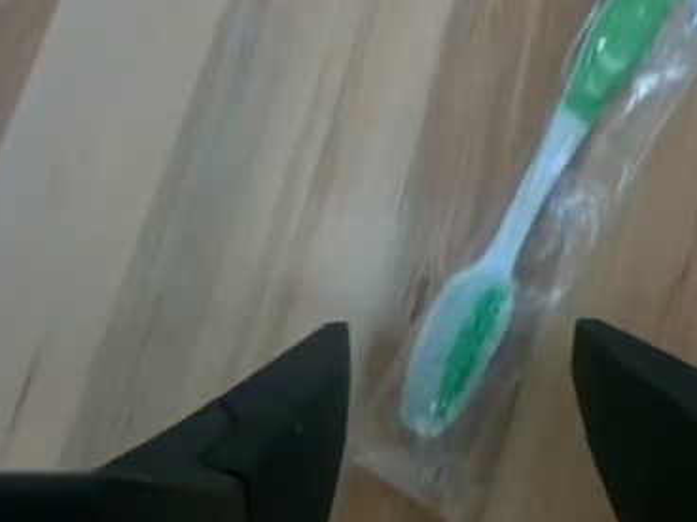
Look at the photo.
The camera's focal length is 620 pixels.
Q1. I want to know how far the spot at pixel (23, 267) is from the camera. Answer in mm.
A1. 145 mm

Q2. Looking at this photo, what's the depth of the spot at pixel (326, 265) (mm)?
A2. 126 mm

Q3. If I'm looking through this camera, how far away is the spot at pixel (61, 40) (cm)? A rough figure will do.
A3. 15 cm

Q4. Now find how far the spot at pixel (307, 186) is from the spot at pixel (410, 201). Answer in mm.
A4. 22 mm

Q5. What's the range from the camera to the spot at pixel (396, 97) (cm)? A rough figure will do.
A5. 13 cm

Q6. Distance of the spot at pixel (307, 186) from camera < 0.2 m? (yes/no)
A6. Yes

